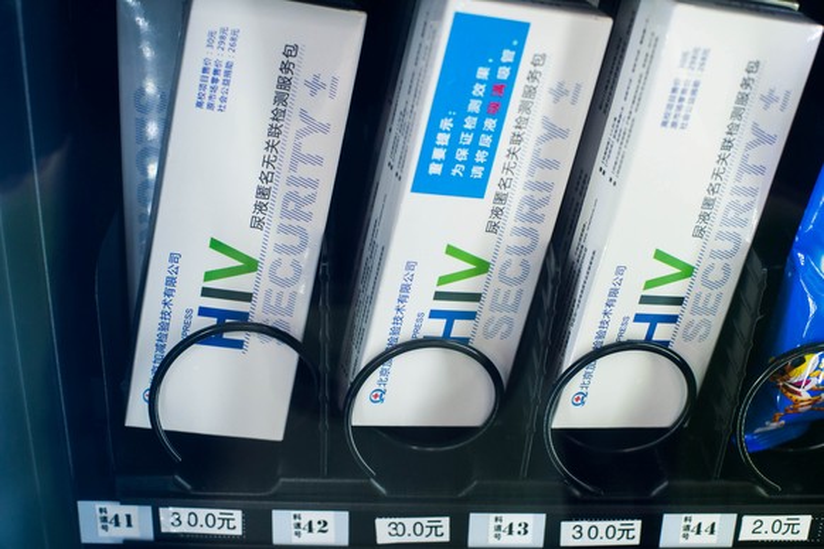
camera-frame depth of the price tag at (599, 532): 70.0 centimetres.
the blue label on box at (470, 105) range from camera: 63.4 centimetres.
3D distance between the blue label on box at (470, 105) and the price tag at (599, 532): 21.5 centimetres.
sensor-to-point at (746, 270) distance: 68.7 centimetres.
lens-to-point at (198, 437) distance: 71.5 centimetres.
